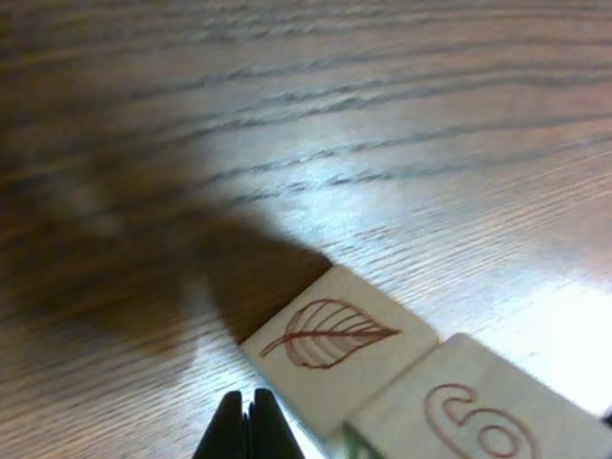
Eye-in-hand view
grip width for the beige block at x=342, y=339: 3 cm
